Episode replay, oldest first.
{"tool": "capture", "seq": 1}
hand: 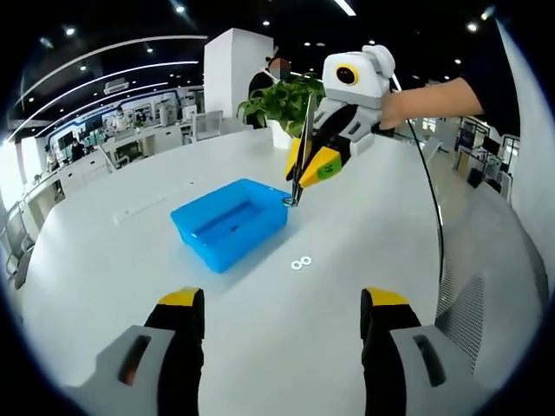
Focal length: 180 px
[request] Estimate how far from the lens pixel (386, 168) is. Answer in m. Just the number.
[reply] 0.62
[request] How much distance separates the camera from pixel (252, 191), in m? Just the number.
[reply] 0.35
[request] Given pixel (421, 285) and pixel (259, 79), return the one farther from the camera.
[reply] pixel (259, 79)
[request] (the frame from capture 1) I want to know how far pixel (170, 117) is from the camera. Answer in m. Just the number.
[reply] 2.52
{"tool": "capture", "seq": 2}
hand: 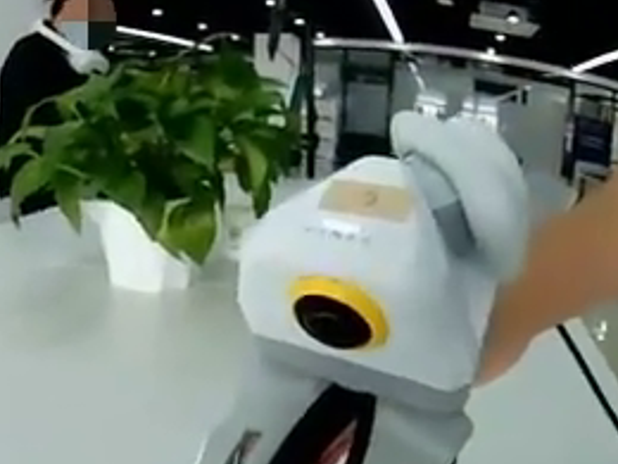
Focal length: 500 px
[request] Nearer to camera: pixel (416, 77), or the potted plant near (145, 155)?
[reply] potted plant near (145, 155)
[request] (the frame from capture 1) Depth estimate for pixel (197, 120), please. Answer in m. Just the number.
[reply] 2.07
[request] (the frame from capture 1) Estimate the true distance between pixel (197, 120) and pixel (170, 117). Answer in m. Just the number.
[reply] 1.05
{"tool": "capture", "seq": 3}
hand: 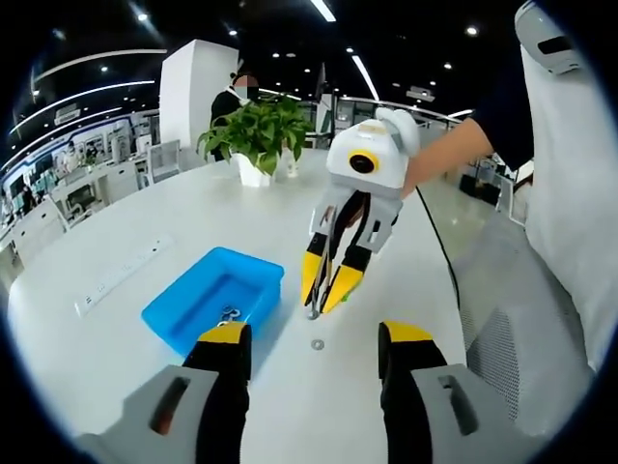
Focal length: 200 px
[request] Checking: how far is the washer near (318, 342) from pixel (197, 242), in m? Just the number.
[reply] 0.32
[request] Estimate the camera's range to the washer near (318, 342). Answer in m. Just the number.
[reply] 0.22
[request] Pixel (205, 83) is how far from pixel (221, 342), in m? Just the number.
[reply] 3.48
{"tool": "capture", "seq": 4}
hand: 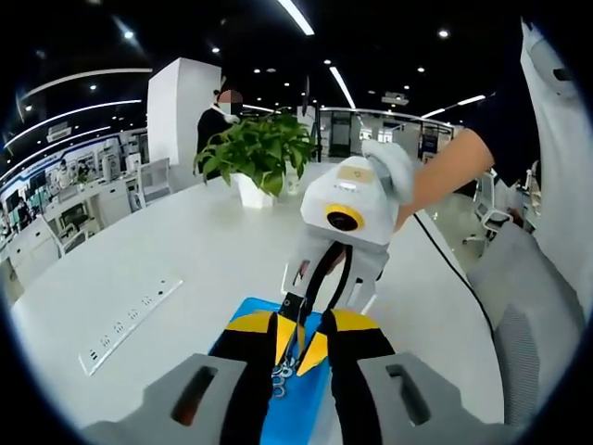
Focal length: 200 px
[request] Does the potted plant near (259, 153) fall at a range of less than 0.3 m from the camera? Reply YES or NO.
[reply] NO.
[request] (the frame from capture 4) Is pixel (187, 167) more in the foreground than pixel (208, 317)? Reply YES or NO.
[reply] NO.
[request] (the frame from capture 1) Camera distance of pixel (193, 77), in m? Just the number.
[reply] 4.08
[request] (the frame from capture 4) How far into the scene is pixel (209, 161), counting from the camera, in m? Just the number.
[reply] 0.50
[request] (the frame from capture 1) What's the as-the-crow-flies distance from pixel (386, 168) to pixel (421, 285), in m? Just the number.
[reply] 0.55
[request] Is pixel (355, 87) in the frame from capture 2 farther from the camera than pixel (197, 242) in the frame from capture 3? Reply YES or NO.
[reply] YES.
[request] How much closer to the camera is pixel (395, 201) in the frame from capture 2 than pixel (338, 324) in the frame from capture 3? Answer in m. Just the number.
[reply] 0.12
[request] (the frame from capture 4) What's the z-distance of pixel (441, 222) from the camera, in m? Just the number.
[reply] 2.49
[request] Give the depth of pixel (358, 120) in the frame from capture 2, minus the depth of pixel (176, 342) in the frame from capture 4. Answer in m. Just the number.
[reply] 5.98
